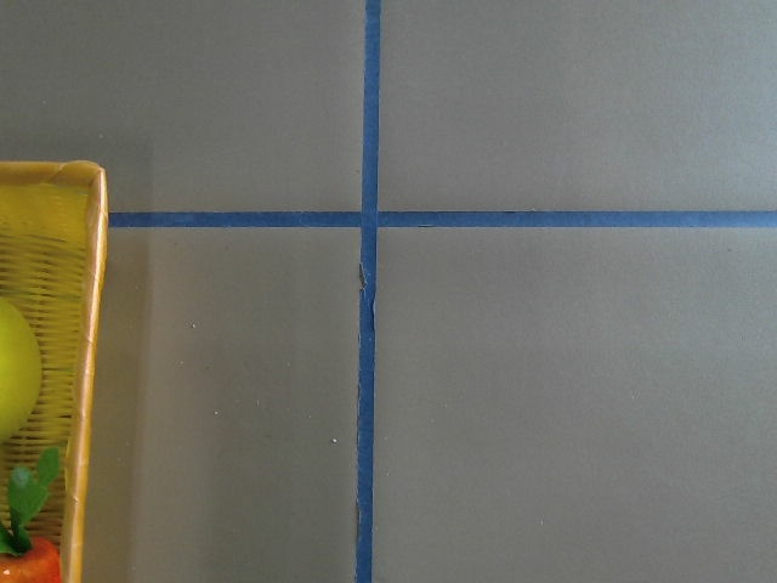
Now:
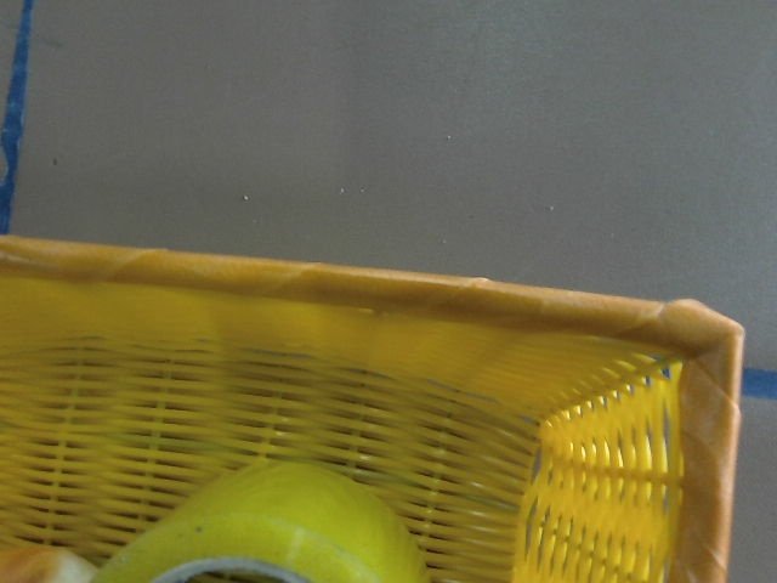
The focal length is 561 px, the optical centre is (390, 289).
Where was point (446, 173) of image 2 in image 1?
[47, 122]
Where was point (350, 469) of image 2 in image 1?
out of view
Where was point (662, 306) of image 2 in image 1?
[64, 164]
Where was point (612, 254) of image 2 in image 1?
[137, 159]
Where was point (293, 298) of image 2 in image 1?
out of view
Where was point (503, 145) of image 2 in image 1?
[77, 104]
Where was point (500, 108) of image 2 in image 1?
[75, 83]
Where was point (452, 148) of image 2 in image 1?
[49, 108]
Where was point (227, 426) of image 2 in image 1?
out of view
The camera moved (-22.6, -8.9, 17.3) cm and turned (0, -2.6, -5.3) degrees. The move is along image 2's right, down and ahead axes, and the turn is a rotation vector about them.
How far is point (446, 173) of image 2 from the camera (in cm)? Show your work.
In image 1: (47, 122)
Lens distortion: small
With the camera's turn undone = (47, 122) rotated by (0, 2.6, 5.3) degrees = (97, 97)
Parallax in x = 97 - 446 = -349 px
Pixels from centre = 97 - 390 = -293 px
Depth = (focal length * move right - pixels from centre * move ahead) / parallax = (561 * (-22.6) - (-293) * 17.3) / (-349) = (-12678.6 - (-5068.9)) / (-349) = -7609.7 / (-349) = 21.8 cm
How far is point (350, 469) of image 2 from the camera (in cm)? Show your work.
In image 1: out of view, so can't triangulate
Depth by eye: about 20.4 cm
